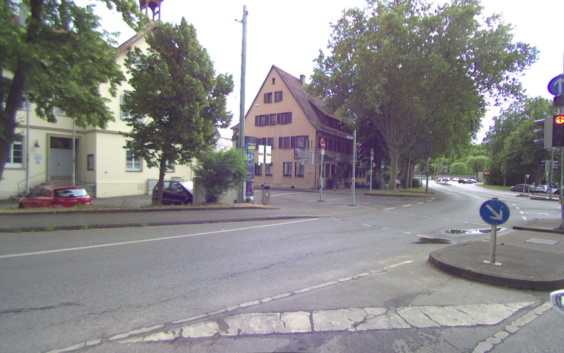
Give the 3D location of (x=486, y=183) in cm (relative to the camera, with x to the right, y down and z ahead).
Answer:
(5238, 109, 7493)

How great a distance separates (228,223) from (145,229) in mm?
2276

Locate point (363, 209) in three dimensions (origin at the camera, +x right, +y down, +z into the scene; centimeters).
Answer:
(372, 136, 1351)

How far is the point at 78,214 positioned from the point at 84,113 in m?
7.38

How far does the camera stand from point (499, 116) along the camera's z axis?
72.8 m

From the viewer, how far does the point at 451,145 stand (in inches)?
1750

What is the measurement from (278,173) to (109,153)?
1849 cm

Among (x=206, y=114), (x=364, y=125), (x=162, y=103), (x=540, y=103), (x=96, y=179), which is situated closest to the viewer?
(x=162, y=103)

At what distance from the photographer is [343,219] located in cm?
1039

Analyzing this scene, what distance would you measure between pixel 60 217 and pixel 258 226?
5474 millimetres

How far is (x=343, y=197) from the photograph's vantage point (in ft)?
71.6

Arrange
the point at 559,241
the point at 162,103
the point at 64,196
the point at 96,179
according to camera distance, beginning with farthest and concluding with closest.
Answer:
1. the point at 96,179
2. the point at 64,196
3. the point at 162,103
4. the point at 559,241

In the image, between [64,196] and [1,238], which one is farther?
[64,196]

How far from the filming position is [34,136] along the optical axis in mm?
19648

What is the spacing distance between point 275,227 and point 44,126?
20553 millimetres

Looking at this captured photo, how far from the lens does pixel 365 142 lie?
37.3 m

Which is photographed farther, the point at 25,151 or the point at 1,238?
the point at 25,151

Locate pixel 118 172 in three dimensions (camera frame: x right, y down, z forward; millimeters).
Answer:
(-12289, -420, 21453)

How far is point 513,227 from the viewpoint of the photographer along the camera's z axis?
9368mm

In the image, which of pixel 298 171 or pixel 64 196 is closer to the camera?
pixel 64 196

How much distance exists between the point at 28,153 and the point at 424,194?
30954 millimetres

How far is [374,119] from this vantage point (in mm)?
31494

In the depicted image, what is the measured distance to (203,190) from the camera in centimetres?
1367
